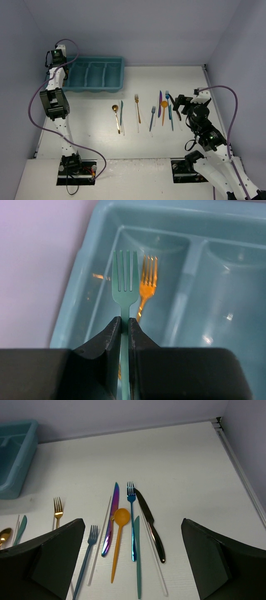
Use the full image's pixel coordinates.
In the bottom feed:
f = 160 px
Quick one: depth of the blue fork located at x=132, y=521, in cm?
Estimated at 42.0 centimetres.
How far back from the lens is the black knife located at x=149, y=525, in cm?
I'd say 40.9 centimetres.
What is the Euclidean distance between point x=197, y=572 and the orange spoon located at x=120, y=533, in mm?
That's roughly 303 millimetres.
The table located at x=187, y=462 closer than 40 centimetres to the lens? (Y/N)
N.
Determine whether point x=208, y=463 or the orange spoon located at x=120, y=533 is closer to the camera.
The orange spoon located at x=120, y=533 is closer to the camera.
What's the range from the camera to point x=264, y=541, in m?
The camera is 0.362 metres from point x=264, y=541.
